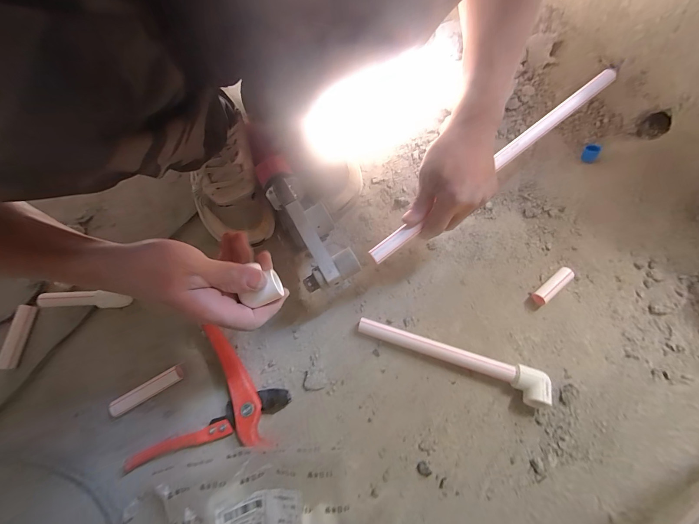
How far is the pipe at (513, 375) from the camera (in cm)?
37.9
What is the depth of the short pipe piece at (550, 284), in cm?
41.9
